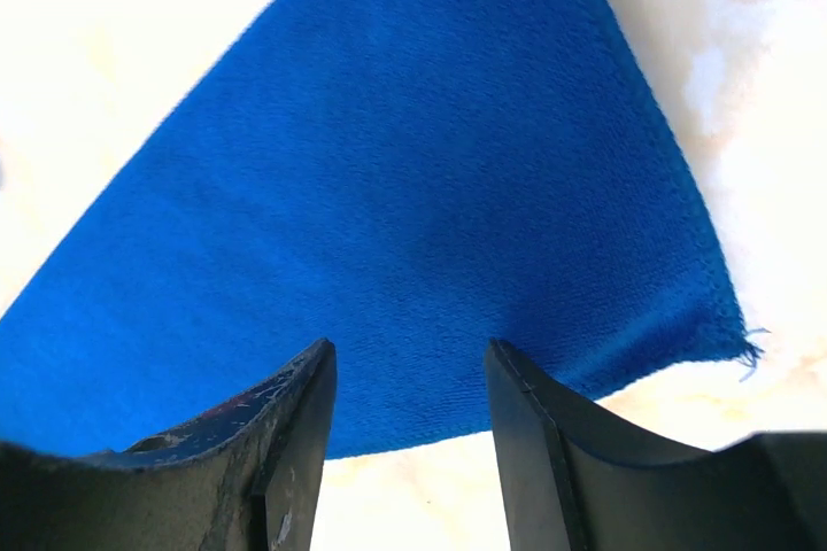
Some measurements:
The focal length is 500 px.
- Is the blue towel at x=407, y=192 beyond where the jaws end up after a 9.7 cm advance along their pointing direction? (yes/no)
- No
